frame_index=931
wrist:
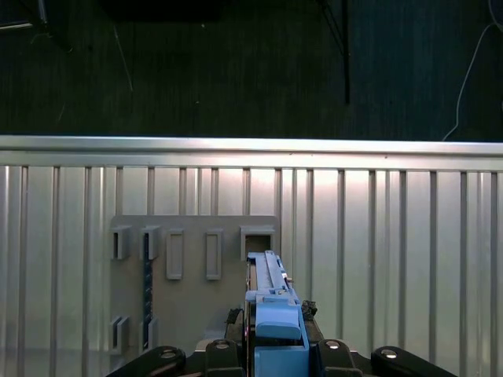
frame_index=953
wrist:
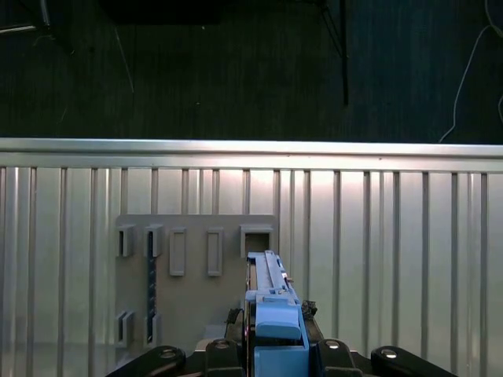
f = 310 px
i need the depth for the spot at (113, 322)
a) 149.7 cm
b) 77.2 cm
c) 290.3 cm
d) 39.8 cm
d) 39.8 cm
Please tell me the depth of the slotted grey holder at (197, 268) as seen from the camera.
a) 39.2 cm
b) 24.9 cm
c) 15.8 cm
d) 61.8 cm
a) 39.2 cm
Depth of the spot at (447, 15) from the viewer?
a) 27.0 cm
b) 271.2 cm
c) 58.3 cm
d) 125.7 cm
d) 125.7 cm
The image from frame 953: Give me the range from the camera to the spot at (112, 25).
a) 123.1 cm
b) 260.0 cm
a) 123.1 cm
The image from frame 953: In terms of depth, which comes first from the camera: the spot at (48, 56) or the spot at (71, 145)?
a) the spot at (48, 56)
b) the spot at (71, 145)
b) the spot at (71, 145)
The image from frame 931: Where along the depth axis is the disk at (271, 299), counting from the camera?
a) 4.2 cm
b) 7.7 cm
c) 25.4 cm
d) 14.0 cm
d) 14.0 cm
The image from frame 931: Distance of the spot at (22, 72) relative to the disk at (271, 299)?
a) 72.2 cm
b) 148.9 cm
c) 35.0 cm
b) 148.9 cm
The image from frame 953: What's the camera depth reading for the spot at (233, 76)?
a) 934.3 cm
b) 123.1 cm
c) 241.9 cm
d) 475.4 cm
b) 123.1 cm
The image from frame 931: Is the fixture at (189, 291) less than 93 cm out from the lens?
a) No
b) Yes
b) Yes
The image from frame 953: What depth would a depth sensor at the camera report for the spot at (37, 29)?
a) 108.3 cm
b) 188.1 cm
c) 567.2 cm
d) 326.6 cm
a) 108.3 cm
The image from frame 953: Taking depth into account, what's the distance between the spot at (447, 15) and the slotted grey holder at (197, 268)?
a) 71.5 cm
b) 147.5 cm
b) 147.5 cm
